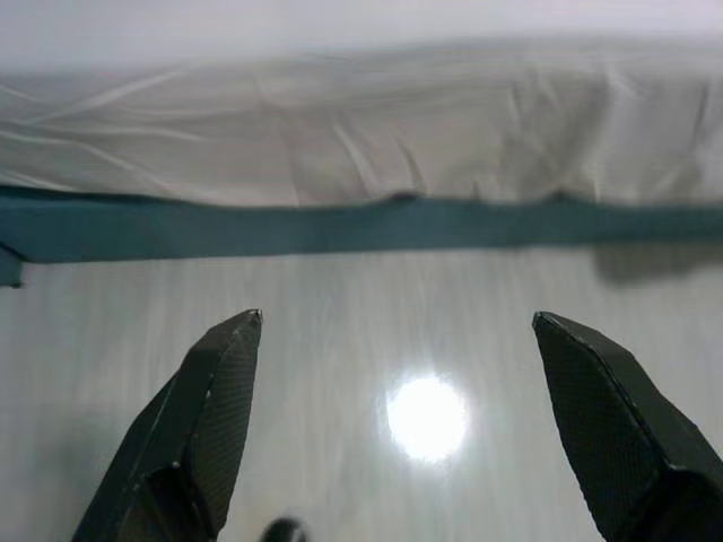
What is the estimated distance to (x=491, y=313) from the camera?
0.771 meters

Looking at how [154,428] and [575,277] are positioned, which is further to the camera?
[575,277]

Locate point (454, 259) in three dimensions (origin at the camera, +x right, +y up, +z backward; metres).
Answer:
(0.139, 0.009, -0.802)

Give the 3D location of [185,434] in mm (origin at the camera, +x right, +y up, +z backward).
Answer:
(-30, -26, -68)

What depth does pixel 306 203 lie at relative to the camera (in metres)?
0.572

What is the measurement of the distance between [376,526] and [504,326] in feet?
1.221

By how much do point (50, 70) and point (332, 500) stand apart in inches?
24.20

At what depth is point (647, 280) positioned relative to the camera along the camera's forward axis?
2.809 feet

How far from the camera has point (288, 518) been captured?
2.039 ft

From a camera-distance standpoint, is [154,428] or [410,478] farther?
[410,478]

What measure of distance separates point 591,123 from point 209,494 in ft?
1.731

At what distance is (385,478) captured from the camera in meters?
0.655

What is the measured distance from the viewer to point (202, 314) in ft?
2.350

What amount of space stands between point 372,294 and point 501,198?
27.1 centimetres

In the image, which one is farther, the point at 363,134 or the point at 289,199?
the point at 289,199

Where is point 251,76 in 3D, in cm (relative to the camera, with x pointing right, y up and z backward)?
(-11.8, 17.5, -41.0)

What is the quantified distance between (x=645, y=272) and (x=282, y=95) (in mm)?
769

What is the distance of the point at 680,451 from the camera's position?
6.5cm

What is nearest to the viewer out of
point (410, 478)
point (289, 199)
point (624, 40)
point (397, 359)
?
point (624, 40)

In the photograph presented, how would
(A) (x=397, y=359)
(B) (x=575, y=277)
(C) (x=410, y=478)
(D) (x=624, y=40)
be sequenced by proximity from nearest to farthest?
1. (D) (x=624, y=40)
2. (C) (x=410, y=478)
3. (A) (x=397, y=359)
4. (B) (x=575, y=277)

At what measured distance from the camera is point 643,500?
68mm

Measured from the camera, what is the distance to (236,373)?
0.091 meters

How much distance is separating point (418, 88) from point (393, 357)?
1.439 ft
